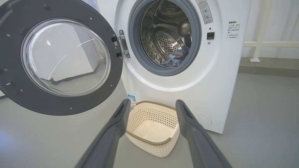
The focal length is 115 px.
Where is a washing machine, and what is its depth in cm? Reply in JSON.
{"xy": [217, 77], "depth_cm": 37.8}
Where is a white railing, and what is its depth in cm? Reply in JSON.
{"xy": [263, 44], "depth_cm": 76.8}
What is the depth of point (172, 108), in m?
0.53
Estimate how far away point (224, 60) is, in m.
0.34
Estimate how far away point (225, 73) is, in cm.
35.9
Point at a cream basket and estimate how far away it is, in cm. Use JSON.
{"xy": [151, 126], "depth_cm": 62.3}
